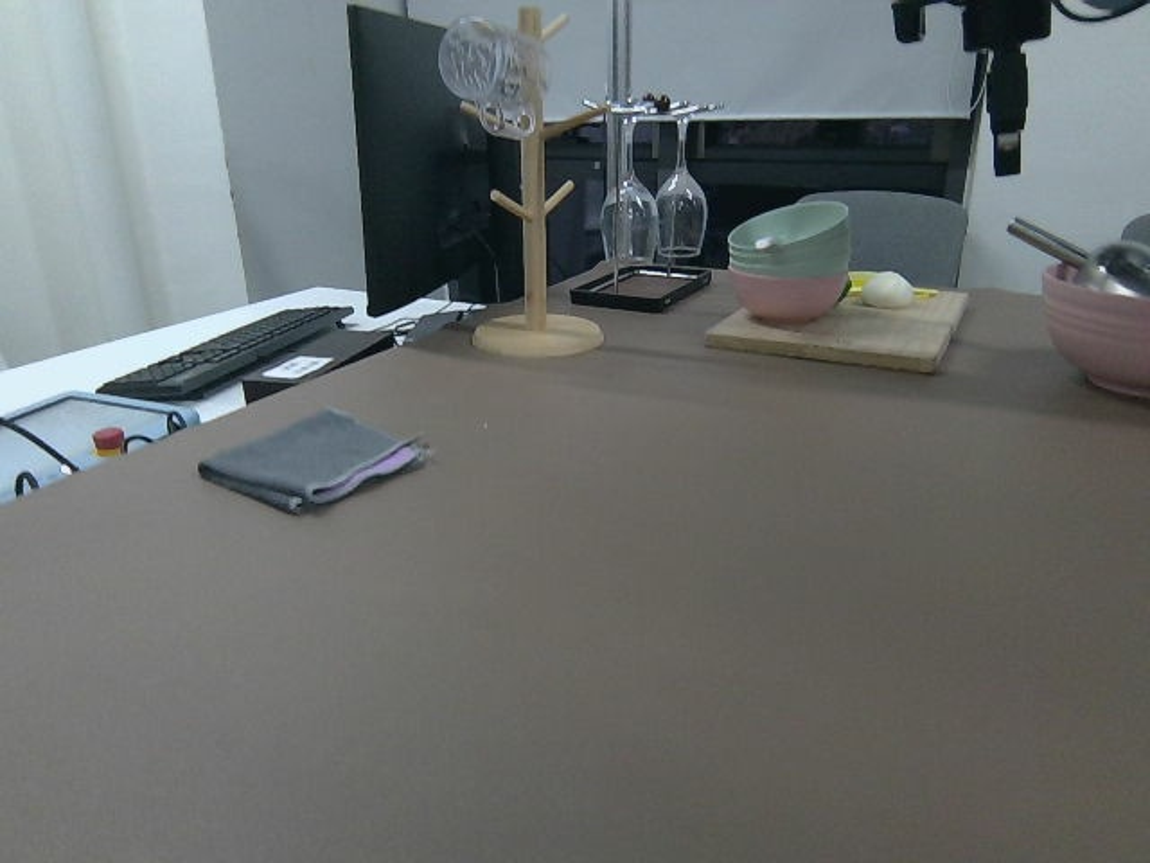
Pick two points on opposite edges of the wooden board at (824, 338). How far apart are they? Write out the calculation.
Physical size ≈ 29.5 cm
Opposite edges: (708, 345), (952, 331)
Size in pixels = √((952 − 708)² + (345 − 331)²) = 244 px
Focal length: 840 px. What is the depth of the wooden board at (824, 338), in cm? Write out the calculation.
Depth = focal length × physical size / size in pixels = 840 × 29.5 / 244 = 101.6 cm
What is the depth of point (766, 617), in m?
0.491
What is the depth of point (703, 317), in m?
1.194
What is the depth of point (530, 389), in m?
0.891
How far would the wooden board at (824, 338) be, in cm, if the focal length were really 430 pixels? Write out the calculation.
Depth = focal length × physical size / size in pixels = 430 × 29.5 / 244 = 52.0 cm
